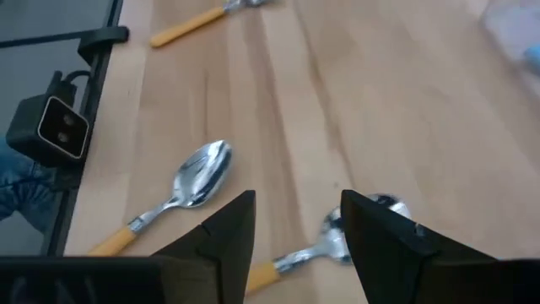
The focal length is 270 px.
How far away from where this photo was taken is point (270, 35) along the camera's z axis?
1.006ft

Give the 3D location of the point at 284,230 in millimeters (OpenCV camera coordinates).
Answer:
(8, 57, 199)

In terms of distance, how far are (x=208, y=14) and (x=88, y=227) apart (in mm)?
261

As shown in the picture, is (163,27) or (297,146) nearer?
(297,146)

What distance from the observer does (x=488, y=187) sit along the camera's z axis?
0.656 ft

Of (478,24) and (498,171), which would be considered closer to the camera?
(498,171)

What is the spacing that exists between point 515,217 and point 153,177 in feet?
0.903

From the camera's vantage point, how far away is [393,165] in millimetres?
216

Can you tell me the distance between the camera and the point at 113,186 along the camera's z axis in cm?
23.0

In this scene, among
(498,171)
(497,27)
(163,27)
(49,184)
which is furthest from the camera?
(163,27)

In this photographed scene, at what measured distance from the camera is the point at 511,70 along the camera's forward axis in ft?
0.821

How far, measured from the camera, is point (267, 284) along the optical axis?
18.0 cm

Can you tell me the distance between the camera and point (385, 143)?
0.739 ft

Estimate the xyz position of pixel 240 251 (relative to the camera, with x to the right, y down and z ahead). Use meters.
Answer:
(-0.009, 0.028, 0.077)

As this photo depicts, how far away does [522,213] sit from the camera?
7.42 inches

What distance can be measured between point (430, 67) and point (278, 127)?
0.161m

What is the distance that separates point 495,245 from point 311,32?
254 millimetres

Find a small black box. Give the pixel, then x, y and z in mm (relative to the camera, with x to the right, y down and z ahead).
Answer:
[48, 127], at (-174, -19, 208)
